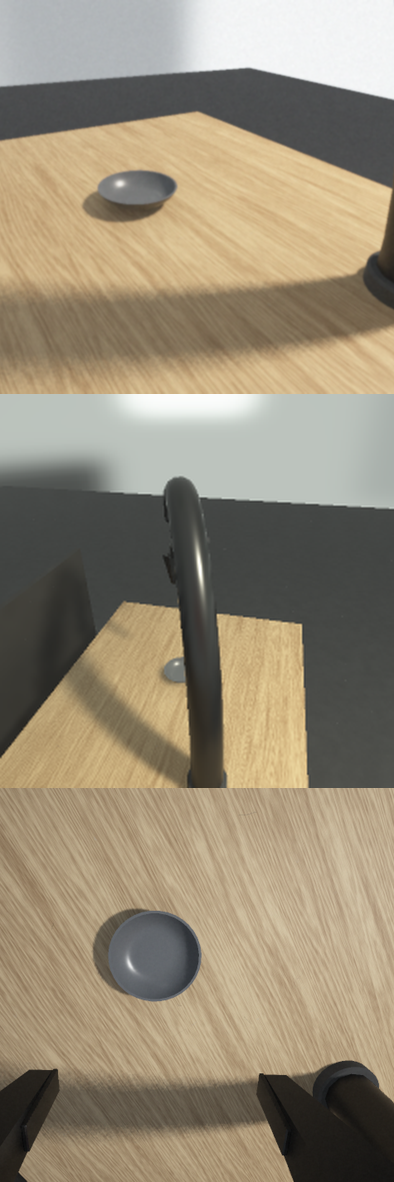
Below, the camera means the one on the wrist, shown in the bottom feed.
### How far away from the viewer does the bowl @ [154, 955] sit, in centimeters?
39.7

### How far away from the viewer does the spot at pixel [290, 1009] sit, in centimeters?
45.1

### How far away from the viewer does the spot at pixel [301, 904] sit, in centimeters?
40.7

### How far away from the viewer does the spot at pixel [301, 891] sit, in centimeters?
40.2

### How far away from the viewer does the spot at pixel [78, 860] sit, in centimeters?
35.4

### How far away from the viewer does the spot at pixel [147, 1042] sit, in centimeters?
43.7

